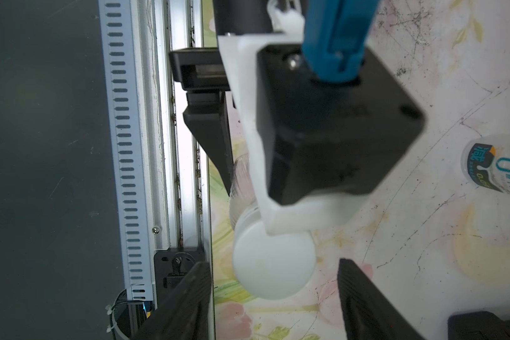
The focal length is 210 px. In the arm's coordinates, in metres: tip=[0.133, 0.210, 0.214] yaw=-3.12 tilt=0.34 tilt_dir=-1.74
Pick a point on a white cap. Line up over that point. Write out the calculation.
White cap: at (274, 261)
Spot straight below the gripper: (273, 272)
Gap right in the image: about 0.000 m
Gap up in the image: about 0.006 m
Image right, in the arm's axes = (cos(yaw), sin(yaw)) = (cos(-3.12), sin(-3.12)) = (-1.000, -0.022)
Image up, in the arm's axes = (-sin(yaw), cos(yaw)) = (0.022, -1.000)
Move = gap right * image right + gap up * image up = 0.000 * (-1.000, -0.022) + 0.006 * (0.022, -1.000) = (0.000, -0.006) m
Goal = tip + move = (0.133, 0.210) + (0.000, -0.006) = (0.133, 0.204) m
Length of the move = sqrt(0.000^2 + (-0.006)^2) = 0.006 m
Lined up already (within 0.02 m)? 0.006 < 0.02, so yes
